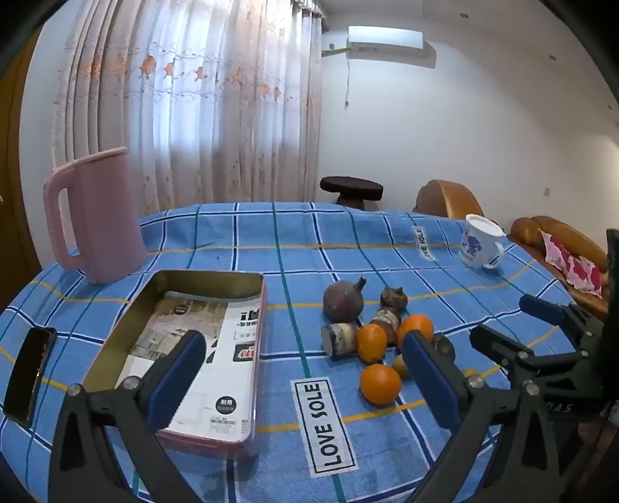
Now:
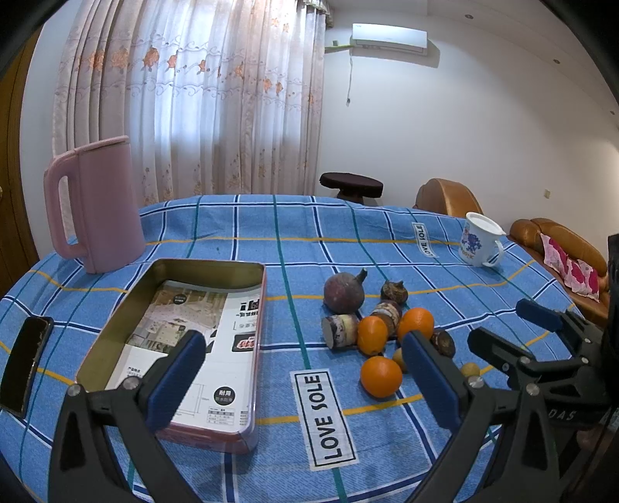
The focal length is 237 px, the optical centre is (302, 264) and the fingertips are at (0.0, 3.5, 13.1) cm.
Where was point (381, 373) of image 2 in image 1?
[380, 381]
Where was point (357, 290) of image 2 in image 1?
[356, 298]
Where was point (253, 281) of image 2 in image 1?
[253, 290]
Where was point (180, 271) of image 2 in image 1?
[181, 282]
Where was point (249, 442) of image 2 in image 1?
[250, 450]
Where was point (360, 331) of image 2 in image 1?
[359, 338]
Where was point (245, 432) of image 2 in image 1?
[246, 440]
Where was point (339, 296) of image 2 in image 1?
[338, 304]
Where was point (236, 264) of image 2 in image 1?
[236, 275]
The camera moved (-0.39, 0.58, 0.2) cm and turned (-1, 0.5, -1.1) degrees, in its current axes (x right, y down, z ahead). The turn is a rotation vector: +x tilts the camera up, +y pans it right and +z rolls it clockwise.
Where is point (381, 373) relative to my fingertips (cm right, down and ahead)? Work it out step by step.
Same point in image 1: (380, 381)
Lens distortion: too large to triangulate
Depth ≈ 17.4 cm
Right of the camera ≈ 6.6 cm
Down from the camera ≈ 9.0 cm
From the fingertips = (right, down, depth) - fingertips = (6.6, 9.0, 17.4) - (0.0, 3.5, 13.1) = (6.6, 5.5, 4.3) cm
Between the fingers? no
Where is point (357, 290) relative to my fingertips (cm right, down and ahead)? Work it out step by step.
Same point in image 1: (356, 298)
Lens distortion: small
Without the rotation = (356, 298) rotated by (1, -0.5, 1.1) degrees = (353, 295)
Shift in y = 295 - 290 = 5 px, too small to triangulate
Depth ≈ 26.0 cm
Right of the camera = (x - centre x) · depth / focal length = (357 - 302) · 26.0 / 237 = 6.0 cm
Down from the camera = (y - centre y) · depth / focal length = (290 - 264) · 26.0 / 237 = 2.9 cm
From the fingertips = (right, down, depth) - fingertips = (6.0, 2.9, 26.0) - (0.0, 3.5, 13.1) = (6.0, -0.6, 12.9) cm
Between the fingers? no
